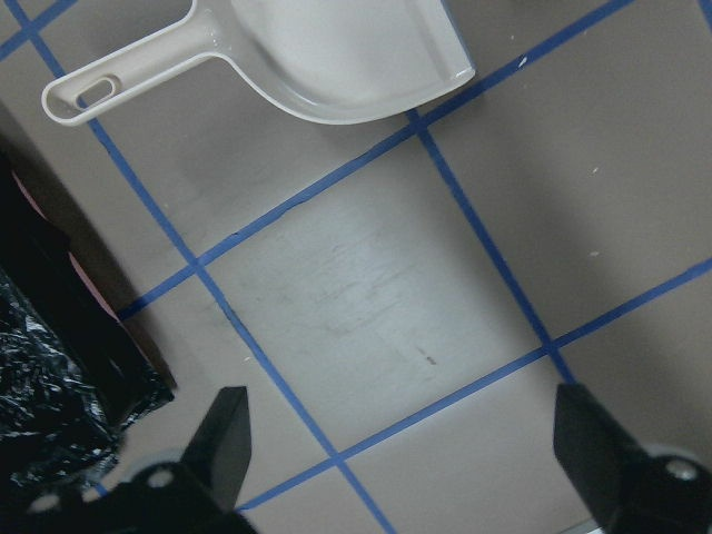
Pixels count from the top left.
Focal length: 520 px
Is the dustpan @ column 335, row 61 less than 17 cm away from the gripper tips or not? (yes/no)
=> no
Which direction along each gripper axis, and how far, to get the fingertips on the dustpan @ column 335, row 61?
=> left 4.3 cm, then up 14.7 cm, then forward 30.3 cm
